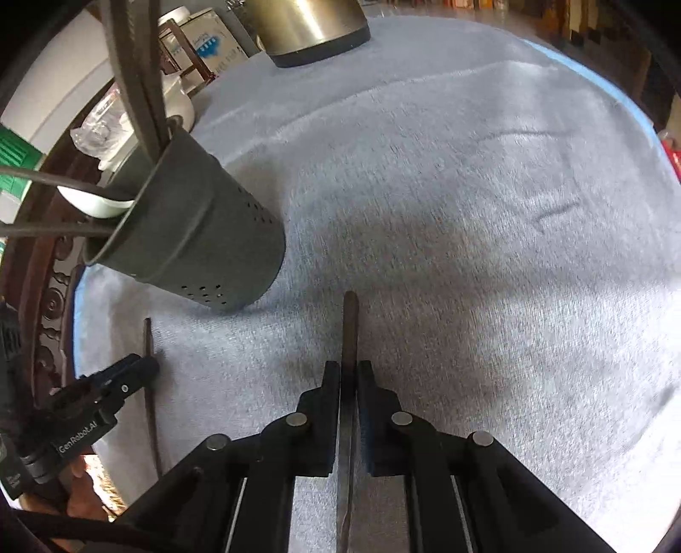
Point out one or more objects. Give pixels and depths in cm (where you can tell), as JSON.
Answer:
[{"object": "brass-coloured kettle", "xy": [315, 30]}, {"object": "dark perforated utensil holder", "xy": [191, 238], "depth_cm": 9.1}]

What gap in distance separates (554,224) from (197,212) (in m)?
0.182

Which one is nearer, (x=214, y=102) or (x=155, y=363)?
(x=155, y=363)

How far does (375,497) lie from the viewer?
10.4cm

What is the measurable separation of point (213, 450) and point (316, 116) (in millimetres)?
242

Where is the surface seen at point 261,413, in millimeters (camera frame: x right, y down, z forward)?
(-47, 64, 133)

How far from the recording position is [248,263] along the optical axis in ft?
0.414

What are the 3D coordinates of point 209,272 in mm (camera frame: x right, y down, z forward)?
(-62, -13, 108)

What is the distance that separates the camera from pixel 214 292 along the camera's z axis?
0.120 m

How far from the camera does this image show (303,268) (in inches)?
5.86

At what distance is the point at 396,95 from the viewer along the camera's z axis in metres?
0.171

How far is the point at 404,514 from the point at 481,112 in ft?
0.888

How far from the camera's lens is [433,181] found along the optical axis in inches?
5.50

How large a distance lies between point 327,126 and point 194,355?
0.202 m

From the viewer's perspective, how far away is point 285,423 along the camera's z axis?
0.067 meters

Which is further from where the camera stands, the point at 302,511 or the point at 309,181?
the point at 309,181

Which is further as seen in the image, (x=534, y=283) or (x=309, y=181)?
(x=309, y=181)

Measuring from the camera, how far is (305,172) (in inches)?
6.69
